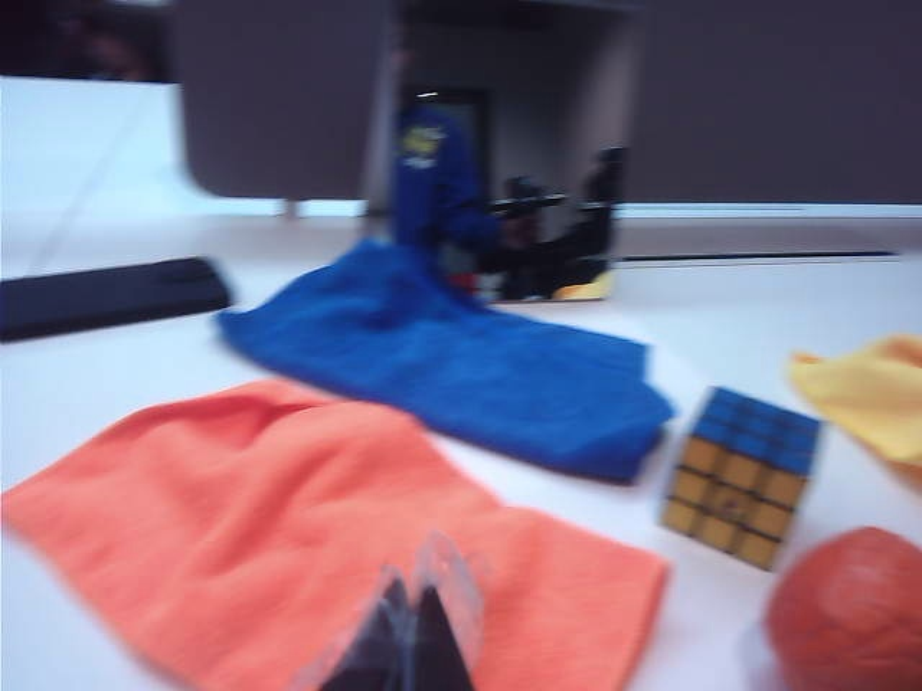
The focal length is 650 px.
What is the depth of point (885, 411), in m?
0.418
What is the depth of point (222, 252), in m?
0.585
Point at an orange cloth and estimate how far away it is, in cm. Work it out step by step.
Location: (228, 524)
Endpoints: (25, 535), (595, 535)
Apparent span = 595 − 25 = 570 px
Physical span ≈ 25.3 cm
Distance from the camera = focal length × physical span ÷ apparent span = 650 × 25.3 ÷ 570 = 28.9 cm
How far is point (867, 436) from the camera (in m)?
0.412
